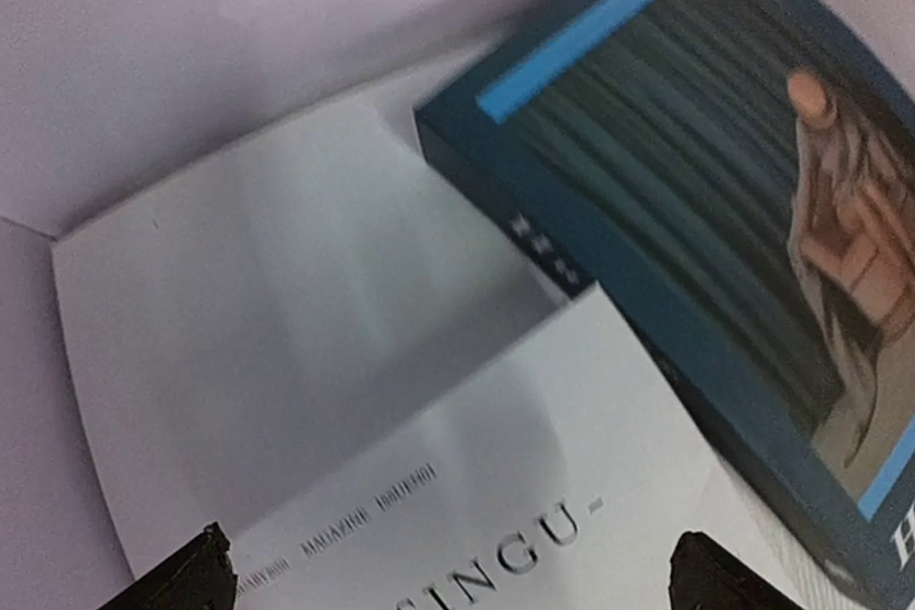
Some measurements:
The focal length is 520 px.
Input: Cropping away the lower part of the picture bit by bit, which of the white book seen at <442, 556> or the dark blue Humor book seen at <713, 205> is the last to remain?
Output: the dark blue Humor book
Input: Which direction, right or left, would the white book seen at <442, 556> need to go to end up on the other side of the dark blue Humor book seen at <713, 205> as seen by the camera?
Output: right
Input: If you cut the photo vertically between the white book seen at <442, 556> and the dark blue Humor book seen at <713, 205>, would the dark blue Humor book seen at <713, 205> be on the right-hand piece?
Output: yes
